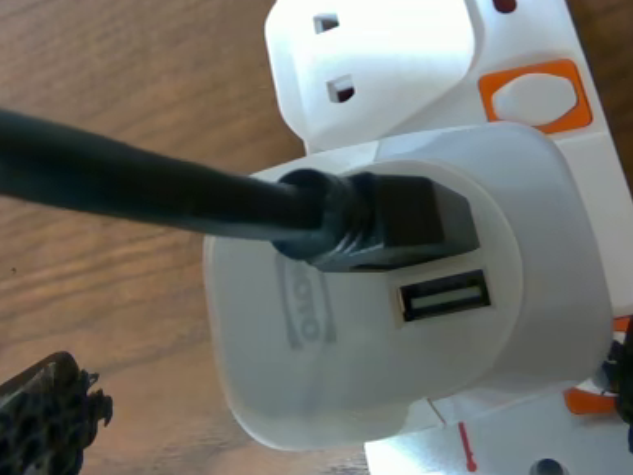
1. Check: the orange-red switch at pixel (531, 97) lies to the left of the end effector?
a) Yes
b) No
b)
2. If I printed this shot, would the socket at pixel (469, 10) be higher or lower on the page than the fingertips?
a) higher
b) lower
a)
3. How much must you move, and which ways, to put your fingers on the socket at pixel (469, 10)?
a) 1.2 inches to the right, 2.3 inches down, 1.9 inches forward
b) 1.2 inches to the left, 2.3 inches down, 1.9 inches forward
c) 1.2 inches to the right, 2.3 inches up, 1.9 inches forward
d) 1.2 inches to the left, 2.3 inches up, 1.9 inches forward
c)
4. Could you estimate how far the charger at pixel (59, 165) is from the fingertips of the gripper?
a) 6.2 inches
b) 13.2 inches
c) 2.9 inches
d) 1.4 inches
c)
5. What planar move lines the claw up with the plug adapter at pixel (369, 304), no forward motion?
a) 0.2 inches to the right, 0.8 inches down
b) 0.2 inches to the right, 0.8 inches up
b)
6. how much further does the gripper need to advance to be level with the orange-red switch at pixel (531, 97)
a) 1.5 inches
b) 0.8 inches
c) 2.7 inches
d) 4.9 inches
a)
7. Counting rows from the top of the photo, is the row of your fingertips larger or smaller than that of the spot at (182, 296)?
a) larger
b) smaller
a)
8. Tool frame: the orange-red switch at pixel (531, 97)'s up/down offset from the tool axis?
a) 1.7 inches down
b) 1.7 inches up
b)
